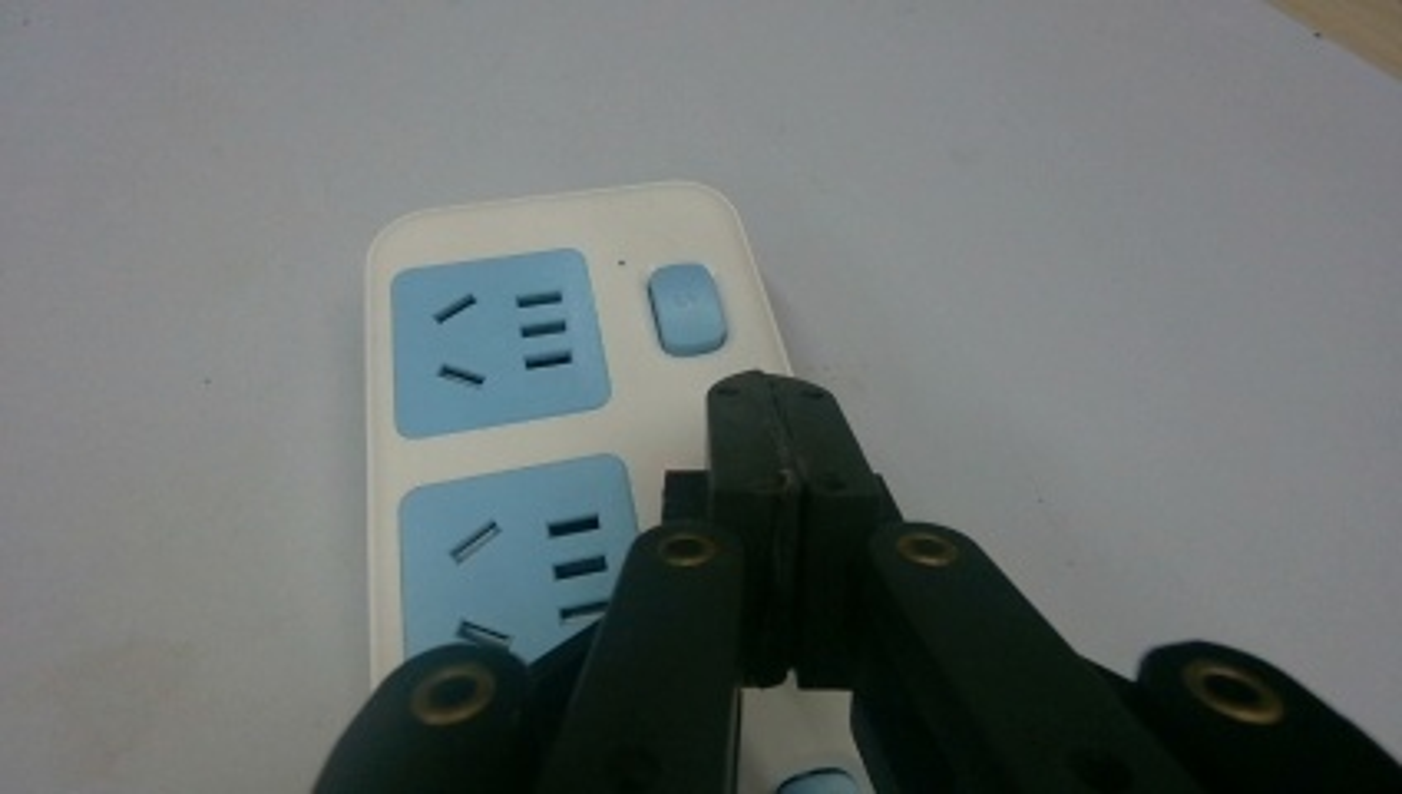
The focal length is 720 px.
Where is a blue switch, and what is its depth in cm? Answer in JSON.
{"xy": [689, 315], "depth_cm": 12.3}
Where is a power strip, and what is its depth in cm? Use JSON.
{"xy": [567, 309], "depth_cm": 12.4}
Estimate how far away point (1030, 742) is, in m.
0.049
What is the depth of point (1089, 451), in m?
0.150
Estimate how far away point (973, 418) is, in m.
0.153
